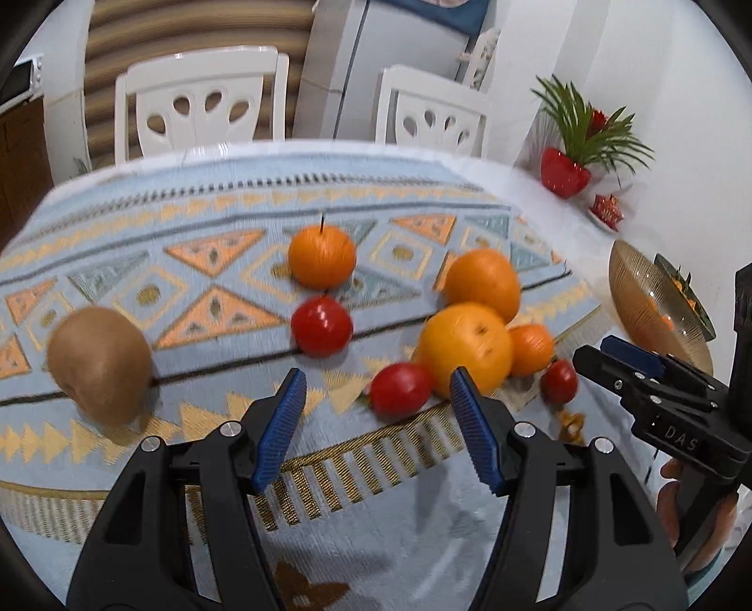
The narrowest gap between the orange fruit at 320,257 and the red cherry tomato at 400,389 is 6.9 cm.
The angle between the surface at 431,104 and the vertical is 9 deg.
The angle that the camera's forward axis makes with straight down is 42 deg.
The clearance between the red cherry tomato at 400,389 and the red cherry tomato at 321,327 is 2.4 cm.
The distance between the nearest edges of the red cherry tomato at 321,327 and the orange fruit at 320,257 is 2.8 cm.
